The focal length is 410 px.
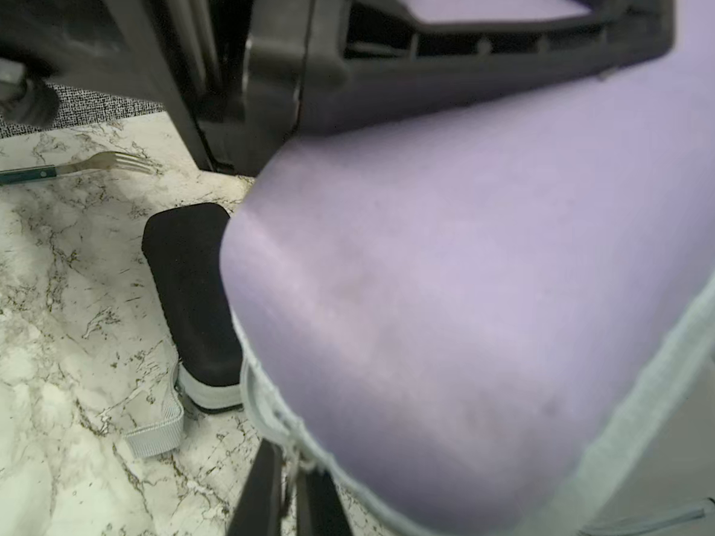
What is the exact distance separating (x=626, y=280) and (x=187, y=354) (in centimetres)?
22.8

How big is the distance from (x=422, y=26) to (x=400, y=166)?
0.024m

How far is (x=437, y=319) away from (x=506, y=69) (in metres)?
0.044

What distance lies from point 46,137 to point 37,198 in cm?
17.1

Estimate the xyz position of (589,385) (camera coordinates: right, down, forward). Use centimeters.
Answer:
(3.4, 1.6, 7.1)

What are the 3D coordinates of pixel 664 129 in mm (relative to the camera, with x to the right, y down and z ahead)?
(55, -24, 83)

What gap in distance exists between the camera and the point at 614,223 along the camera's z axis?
7.8cm

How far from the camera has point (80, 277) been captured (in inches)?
12.53

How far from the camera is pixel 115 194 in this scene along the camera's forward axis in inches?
16.52

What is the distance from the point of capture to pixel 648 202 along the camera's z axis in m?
0.080

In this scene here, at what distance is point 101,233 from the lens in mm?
367

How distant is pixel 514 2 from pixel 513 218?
0.045 m

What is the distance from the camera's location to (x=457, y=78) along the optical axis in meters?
0.077

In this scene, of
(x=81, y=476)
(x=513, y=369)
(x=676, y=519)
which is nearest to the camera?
(x=513, y=369)

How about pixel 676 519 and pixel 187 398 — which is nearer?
pixel 187 398

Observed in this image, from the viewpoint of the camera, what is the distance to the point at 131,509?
21.0 cm

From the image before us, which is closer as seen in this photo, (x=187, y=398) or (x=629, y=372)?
(x=629, y=372)

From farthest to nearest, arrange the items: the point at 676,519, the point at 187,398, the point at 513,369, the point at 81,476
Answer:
1. the point at 676,519
2. the point at 187,398
3. the point at 81,476
4. the point at 513,369

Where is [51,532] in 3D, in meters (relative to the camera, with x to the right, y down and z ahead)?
(-0.155, 0.125, 0.193)

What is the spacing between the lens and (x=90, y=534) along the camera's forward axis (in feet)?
0.647

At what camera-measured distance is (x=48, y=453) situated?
8.57 inches

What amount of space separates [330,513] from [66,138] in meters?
0.623

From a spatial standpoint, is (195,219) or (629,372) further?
(195,219)
